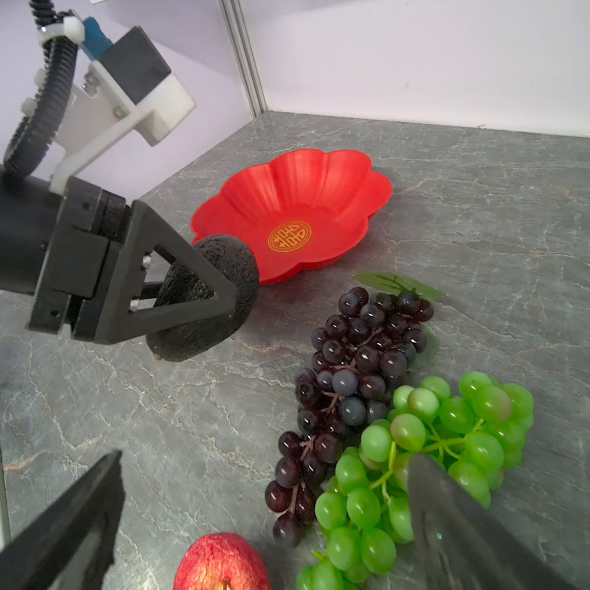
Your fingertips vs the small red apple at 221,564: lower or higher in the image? higher
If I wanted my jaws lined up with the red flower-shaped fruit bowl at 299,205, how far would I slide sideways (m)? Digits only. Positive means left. -0.059
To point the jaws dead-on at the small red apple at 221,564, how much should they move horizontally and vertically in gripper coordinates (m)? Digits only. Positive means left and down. (0.022, 0.126)
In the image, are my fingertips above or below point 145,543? above
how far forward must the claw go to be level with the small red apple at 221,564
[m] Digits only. 0.037
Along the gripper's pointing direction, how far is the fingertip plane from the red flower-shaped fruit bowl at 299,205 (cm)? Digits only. 41.7
